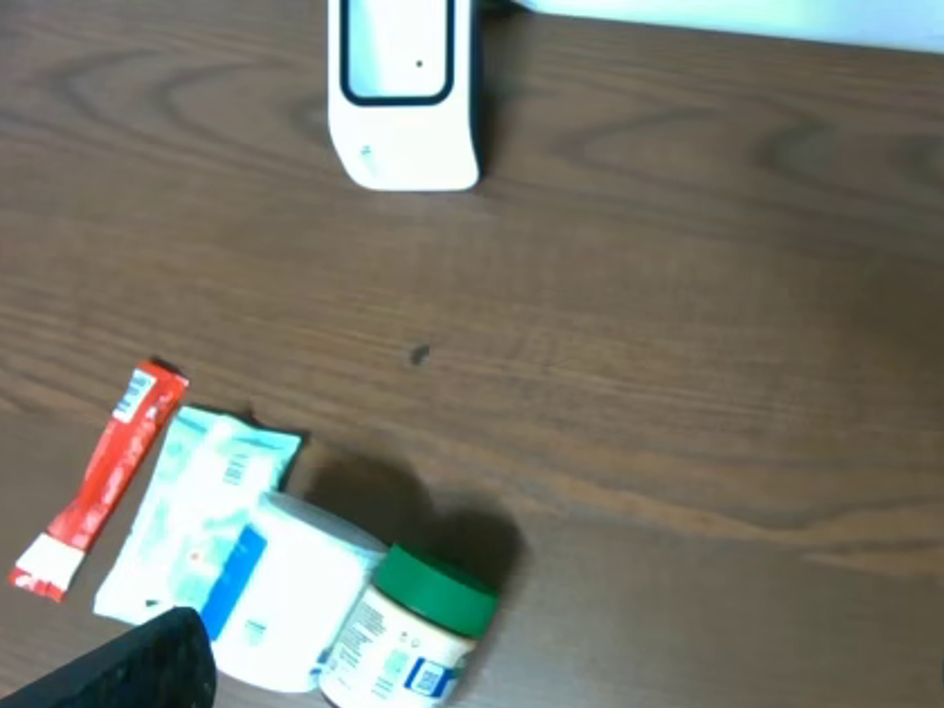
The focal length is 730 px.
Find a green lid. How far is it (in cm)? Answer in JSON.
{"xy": [430, 587], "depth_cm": 37.6}
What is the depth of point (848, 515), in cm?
42.4
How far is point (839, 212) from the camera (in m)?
0.469
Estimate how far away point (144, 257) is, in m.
0.507
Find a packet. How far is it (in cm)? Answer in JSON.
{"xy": [225, 459], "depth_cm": 44.2}
